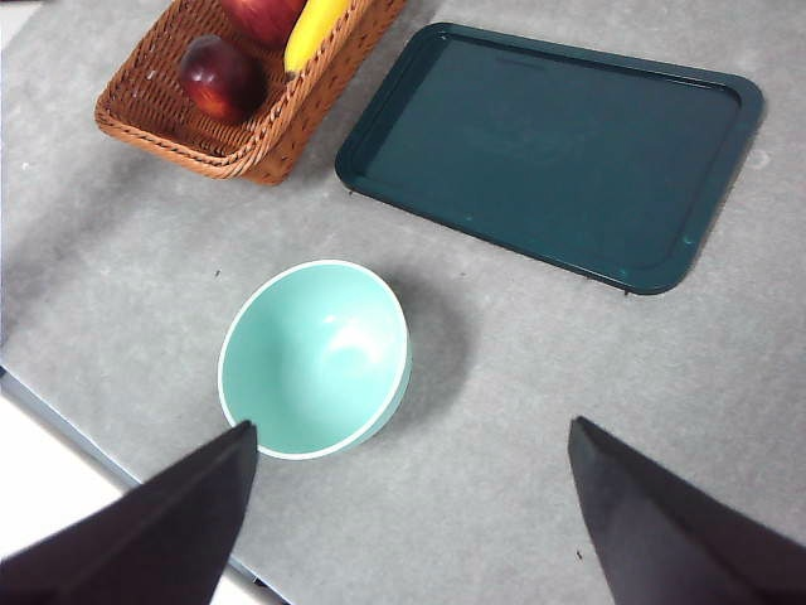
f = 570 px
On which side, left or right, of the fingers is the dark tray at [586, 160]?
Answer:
right
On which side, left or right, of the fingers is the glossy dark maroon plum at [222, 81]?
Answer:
left
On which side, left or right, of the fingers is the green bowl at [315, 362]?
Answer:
left
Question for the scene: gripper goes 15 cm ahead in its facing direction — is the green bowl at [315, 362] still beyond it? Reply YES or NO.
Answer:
YES
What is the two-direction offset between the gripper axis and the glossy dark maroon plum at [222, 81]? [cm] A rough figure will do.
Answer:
left: 15 cm and up: 7 cm
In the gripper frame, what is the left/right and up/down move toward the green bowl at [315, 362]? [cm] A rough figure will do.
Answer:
left: 7 cm and down: 10 cm
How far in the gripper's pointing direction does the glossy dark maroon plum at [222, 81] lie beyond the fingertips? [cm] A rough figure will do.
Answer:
roughly 39 cm
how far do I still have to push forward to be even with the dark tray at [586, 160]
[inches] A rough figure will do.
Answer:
roughly 11 in
